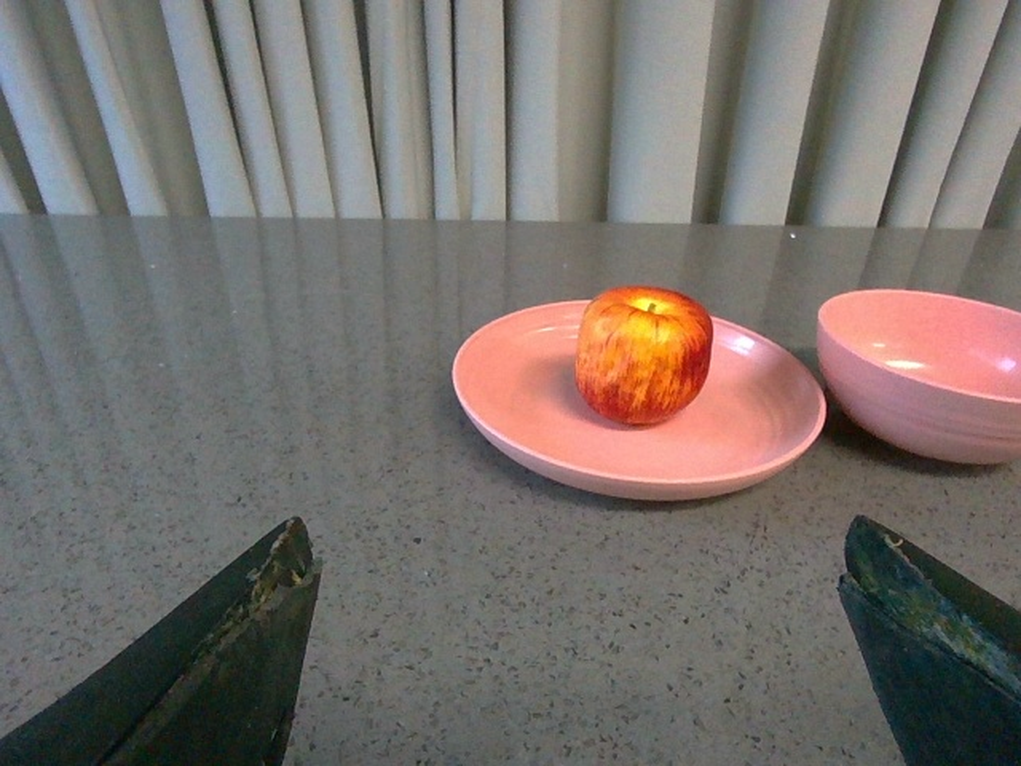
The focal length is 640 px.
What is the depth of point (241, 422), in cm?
34.4
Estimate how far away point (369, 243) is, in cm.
63.3
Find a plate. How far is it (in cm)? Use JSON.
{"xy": [734, 439], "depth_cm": 32.7}
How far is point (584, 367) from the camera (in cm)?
32.1
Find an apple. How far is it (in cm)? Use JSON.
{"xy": [643, 356], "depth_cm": 29.9}
